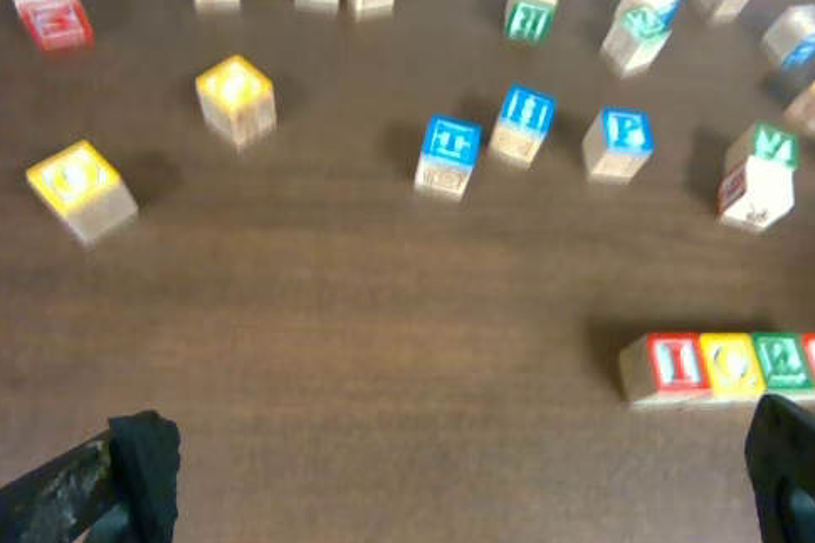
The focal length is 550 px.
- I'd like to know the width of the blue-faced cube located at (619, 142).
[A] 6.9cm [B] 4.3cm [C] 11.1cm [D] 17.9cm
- [B] 4.3cm
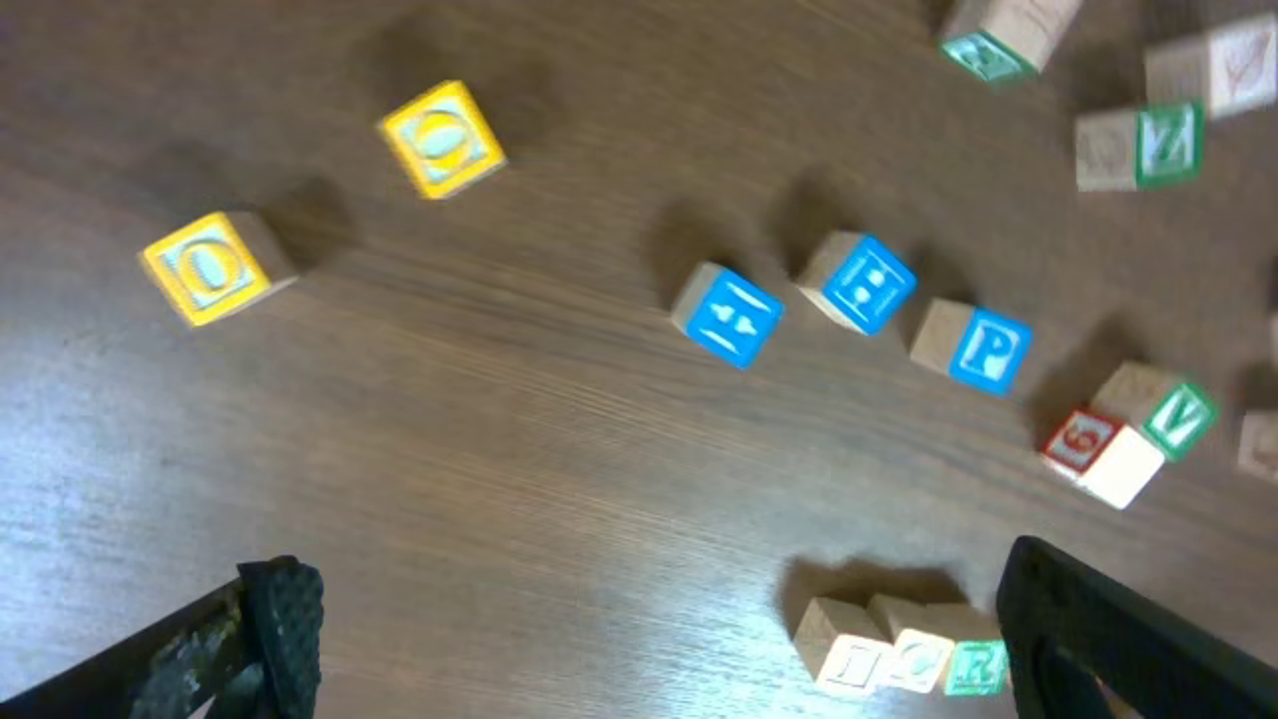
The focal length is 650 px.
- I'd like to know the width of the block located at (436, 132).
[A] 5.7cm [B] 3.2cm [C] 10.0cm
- [B] 3.2cm
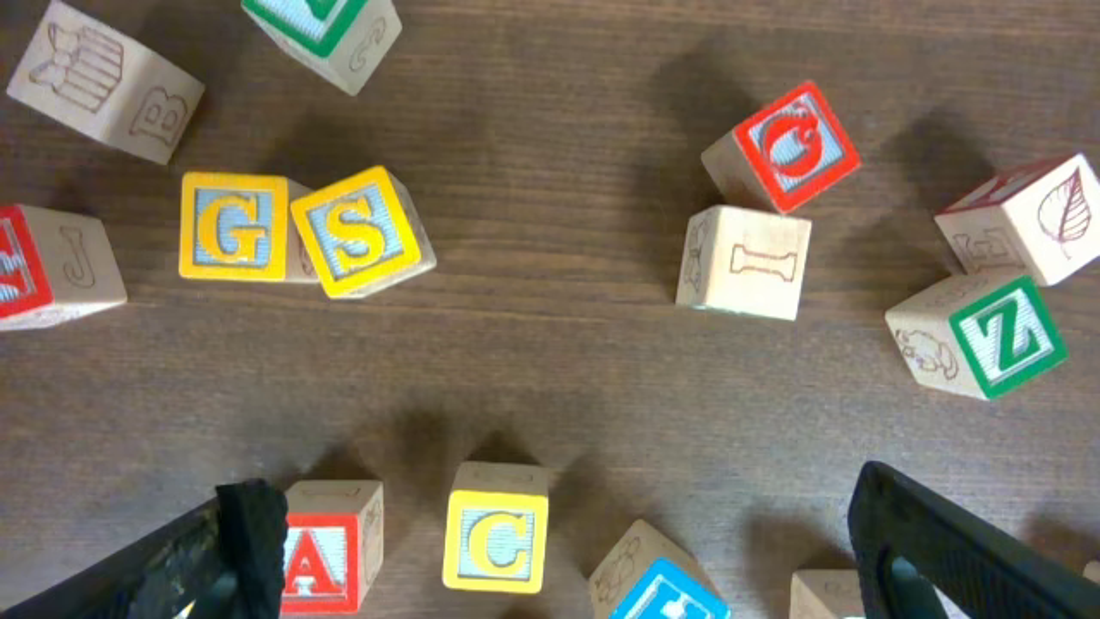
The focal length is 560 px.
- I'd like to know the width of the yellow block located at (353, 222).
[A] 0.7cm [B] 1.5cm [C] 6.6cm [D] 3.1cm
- [D] 3.1cm
